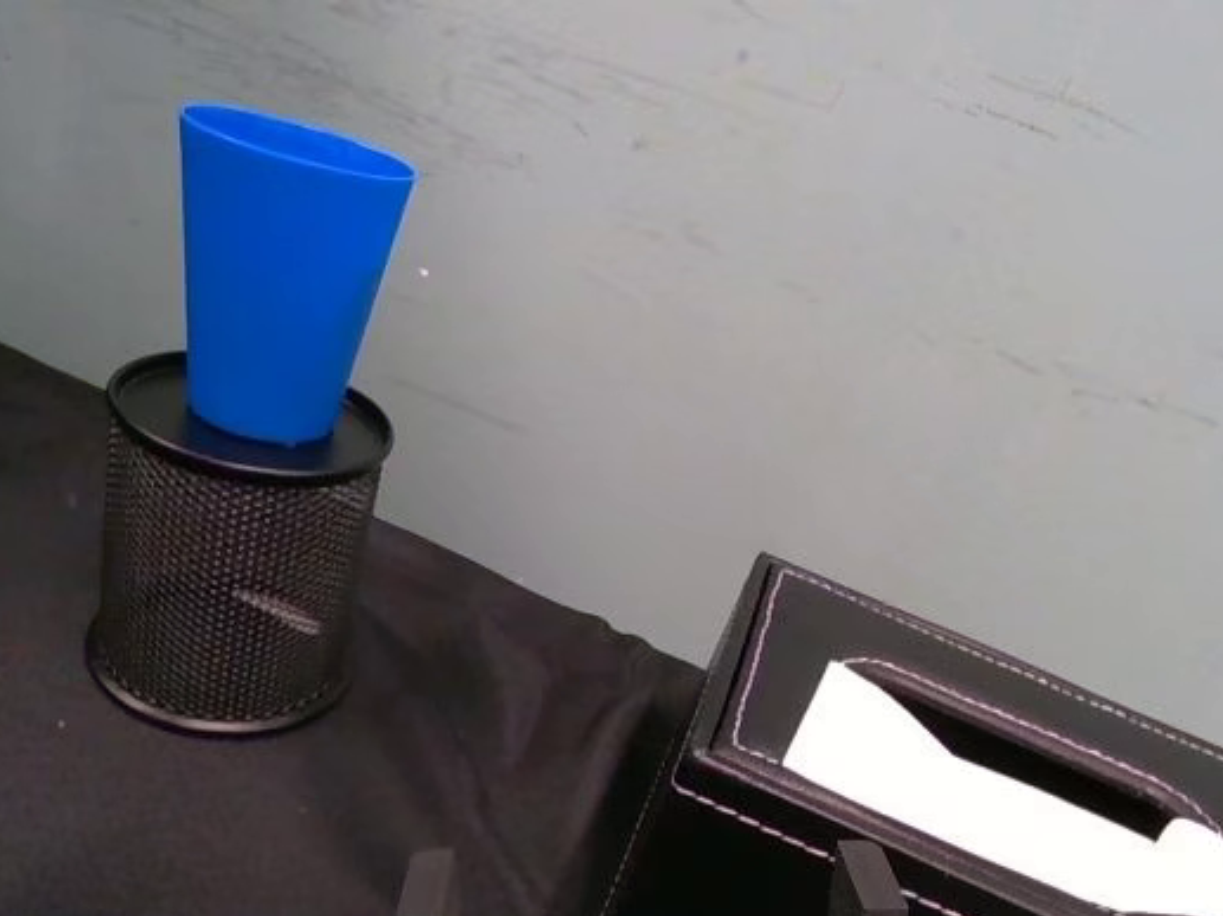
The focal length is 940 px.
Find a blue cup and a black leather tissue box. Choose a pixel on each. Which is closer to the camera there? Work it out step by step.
Blue cup: at (285, 271), depth ≈ 24.2 cm
Black leather tissue box: at (959, 879), depth ≈ 20.0 cm
Comparison: 20.0 < 24.2
Closer: black leather tissue box
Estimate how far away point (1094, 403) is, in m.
0.605
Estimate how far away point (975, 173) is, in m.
0.576
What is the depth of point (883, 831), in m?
0.205
